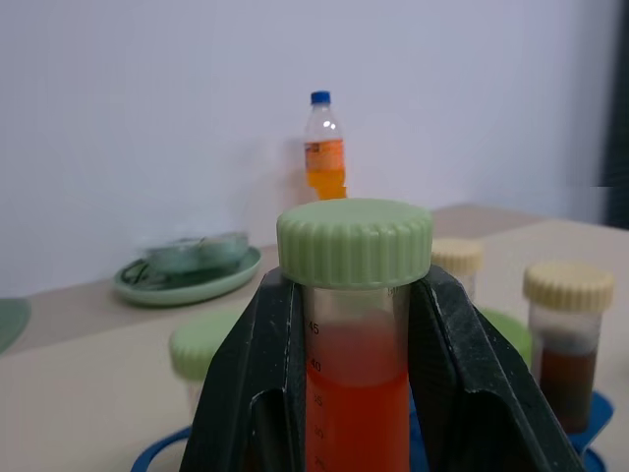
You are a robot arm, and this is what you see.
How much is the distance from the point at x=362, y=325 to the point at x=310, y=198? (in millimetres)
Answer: ~616 millimetres
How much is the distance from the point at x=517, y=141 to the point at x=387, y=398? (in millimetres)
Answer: ~948 millimetres
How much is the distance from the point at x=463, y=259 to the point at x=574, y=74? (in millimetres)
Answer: ~968 millimetres
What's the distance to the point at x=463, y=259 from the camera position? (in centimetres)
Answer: ~21.1 centimetres
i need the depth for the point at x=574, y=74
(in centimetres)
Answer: ~91.2 centimetres
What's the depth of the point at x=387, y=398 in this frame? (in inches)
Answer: ~3.4 inches
